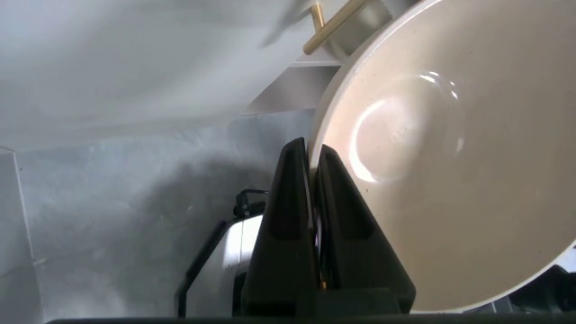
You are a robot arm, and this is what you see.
> Work out how far the surface at (x=45, y=75) is from the camera's viewpoint.
Approx. 26.4 cm
> Can you estimate how far the surface at (x=31, y=305) is from the surface at (x=146, y=194)?
Approx. 29.8 cm
> Camera-wise, the surface at (x=146, y=194) or the surface at (x=439, y=94), which is closer?
The surface at (x=439, y=94)
> Could you estimate how far the surface at (x=50, y=157) is from the camera?
Approx. 63.5 cm
> Let me know the depth of the surface at (x=31, y=305).
Approx. 58.1 cm
> How far away from the viewer does the surface at (x=72, y=304) sit?
Approx. 63.1 cm
> Report the depth value at the surface at (x=22, y=292).
Approx. 56.4 cm
> Distance, the surface at (x=45, y=75) to the surface at (x=50, y=157)?
Approx. 47.8 cm
